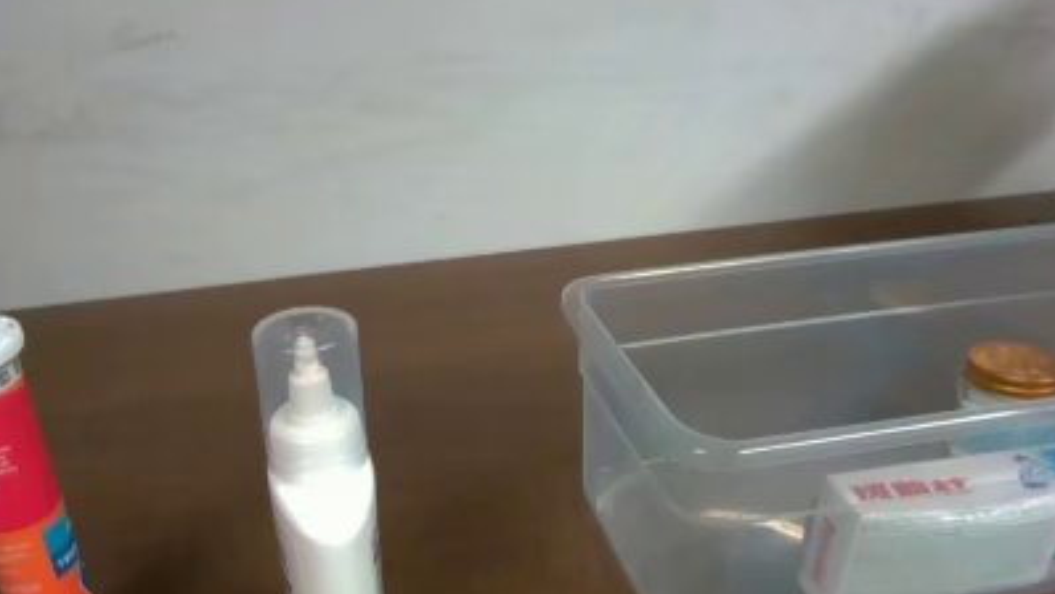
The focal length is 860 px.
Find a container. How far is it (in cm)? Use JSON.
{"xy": [772, 361], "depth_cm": 39.6}
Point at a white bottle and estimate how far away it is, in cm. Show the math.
Position in the image: (319, 449)
Edges: (283, 543), (375, 529)
Size in pixels = √((375 - 283)² + (543 - 529)²) = 93 px
Real size ≈ 2.7 cm
Depth = focal length × real size / size in pixels = 860 × 2.7 / 93 = 25.0 cm
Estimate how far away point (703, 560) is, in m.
0.288
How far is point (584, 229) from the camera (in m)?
0.664
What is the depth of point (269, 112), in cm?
57.4
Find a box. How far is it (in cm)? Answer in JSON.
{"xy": [942, 529], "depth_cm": 29.5}
